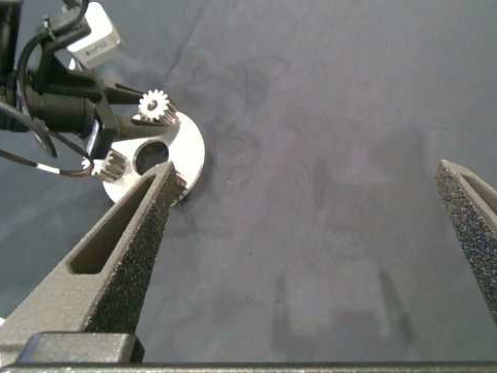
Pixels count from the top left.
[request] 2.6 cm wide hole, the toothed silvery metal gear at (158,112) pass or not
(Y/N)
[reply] N.
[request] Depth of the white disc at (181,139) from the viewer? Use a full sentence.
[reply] The range from the camera to the white disc at (181,139) is 42.4 cm.
